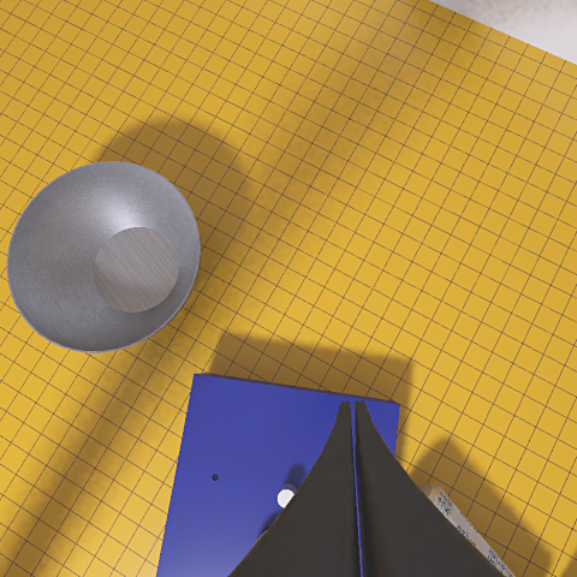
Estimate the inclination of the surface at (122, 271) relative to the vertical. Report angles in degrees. 90 degrees.
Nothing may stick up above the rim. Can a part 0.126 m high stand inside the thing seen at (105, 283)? Nope.
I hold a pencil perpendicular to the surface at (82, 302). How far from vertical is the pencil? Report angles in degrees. 49 degrees.
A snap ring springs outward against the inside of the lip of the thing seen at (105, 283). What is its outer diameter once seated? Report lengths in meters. 0.167 m.
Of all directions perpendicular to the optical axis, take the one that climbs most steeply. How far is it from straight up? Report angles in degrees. 78 degrees.
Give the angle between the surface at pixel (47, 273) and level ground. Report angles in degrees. 56 degrees.
